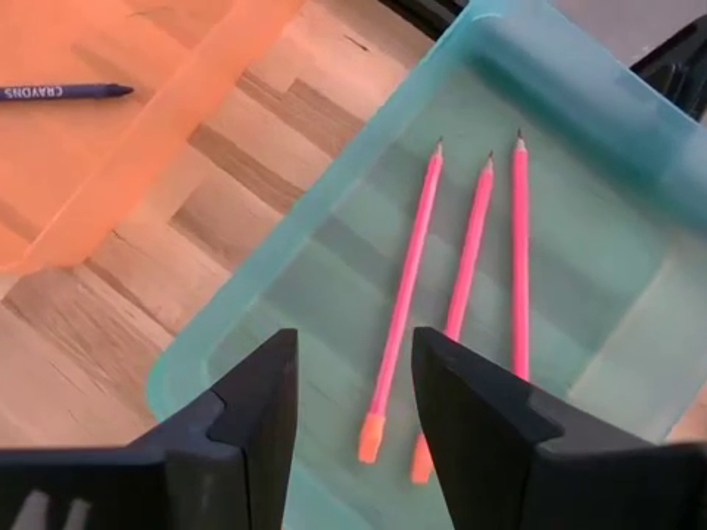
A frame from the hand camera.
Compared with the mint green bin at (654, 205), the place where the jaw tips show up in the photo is lower.
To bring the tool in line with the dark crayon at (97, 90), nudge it left.
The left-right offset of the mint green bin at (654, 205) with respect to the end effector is 18.7 centimeters right.
